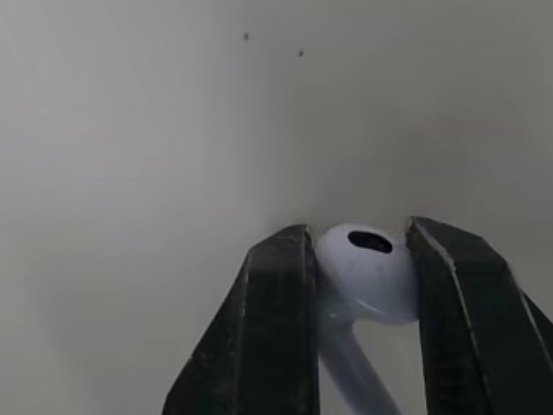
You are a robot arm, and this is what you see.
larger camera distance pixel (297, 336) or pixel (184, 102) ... Pixel (184, 102)
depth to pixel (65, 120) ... 9.7 centimeters
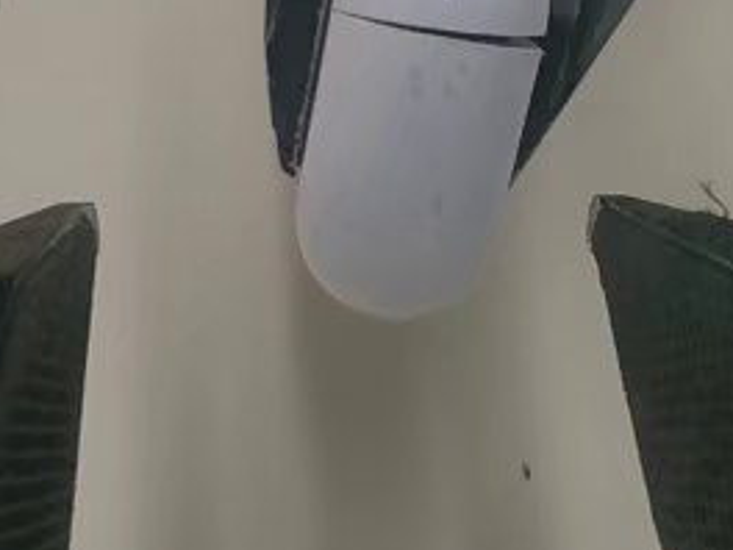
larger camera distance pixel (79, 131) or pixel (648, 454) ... Pixel (79, 131)
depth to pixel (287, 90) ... 12.6 centimeters
